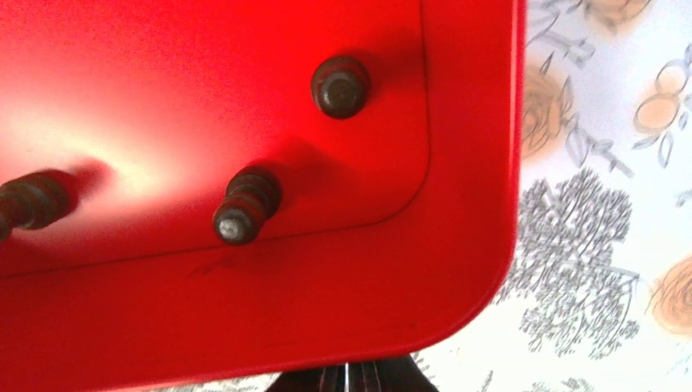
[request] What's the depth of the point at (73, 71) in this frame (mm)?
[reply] 95 mm
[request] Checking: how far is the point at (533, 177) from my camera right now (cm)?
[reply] 11.1 cm
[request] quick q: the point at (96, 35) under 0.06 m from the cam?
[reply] No
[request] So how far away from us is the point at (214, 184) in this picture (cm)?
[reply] 10.6 cm
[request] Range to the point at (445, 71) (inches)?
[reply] 3.3 in
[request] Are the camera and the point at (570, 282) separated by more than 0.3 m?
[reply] No
